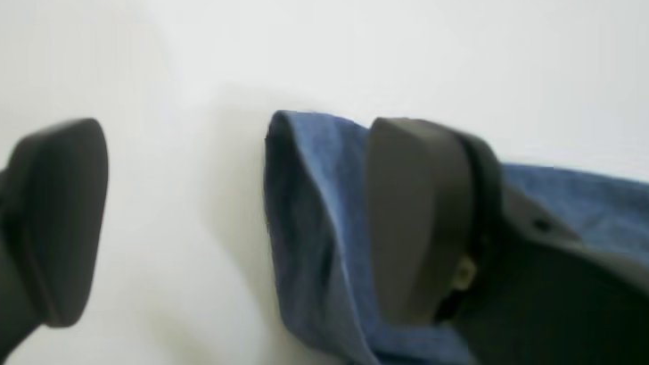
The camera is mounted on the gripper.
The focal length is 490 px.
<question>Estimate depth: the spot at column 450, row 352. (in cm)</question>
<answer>18.2 centimeters.</answer>
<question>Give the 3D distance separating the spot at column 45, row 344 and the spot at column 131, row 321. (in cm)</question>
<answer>3.2 centimeters.</answer>
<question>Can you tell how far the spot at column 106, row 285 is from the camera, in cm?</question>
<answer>17.3 centimeters.</answer>
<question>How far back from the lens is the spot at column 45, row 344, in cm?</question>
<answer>16.6 centimeters.</answer>
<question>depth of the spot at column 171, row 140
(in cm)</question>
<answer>18.2 centimeters.</answer>
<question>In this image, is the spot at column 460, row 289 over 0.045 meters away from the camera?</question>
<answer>Yes.</answer>
